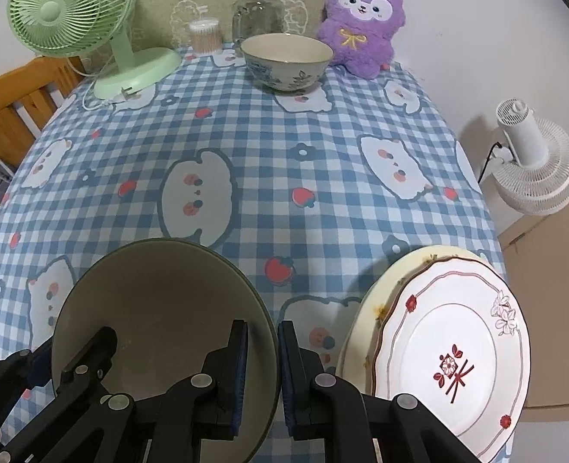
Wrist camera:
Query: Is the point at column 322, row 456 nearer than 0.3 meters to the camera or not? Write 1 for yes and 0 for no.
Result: 1
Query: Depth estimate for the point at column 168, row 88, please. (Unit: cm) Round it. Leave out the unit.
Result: 35
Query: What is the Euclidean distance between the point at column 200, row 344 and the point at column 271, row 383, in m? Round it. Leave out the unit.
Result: 0.06
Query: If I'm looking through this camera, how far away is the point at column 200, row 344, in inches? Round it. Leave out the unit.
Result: 6
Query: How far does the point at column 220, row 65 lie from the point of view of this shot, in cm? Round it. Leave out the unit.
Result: 39
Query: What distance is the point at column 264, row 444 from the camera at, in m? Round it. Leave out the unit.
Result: 0.15
